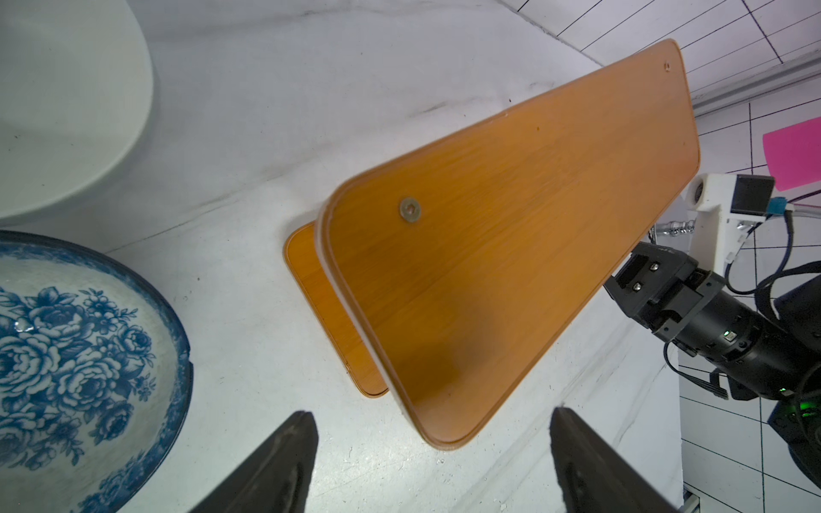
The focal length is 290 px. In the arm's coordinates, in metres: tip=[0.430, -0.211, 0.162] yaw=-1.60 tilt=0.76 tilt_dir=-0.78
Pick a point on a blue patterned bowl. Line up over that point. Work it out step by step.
Blue patterned bowl: at (95, 367)
Spot straight below the gripper: (422, 418)
Offset right in the image: about -0.115 m
Offset up in the image: about 0.002 m
Image right, in the arm's axes = (cos(yaw), sin(yaw)) = (cos(-1.60), sin(-1.60)) = (-0.029, -1.000)
Image up, in the arm's axes = (-sin(yaw), cos(yaw)) = (1.000, -0.029)
Move = offset right * image right + offset up * image up = -0.115 * (-0.029, -1.000) + 0.002 * (1.000, -0.029) = (0.005, 0.115) m
New position = tip + move = (0.430, -0.211) + (0.005, 0.115) = (0.435, -0.096) m
Distance to move = sqrt(0.005^2 + 0.115^2) = 0.115 m
Lined up already (within 0.02 m)? 0.115 >= 0.02, so no
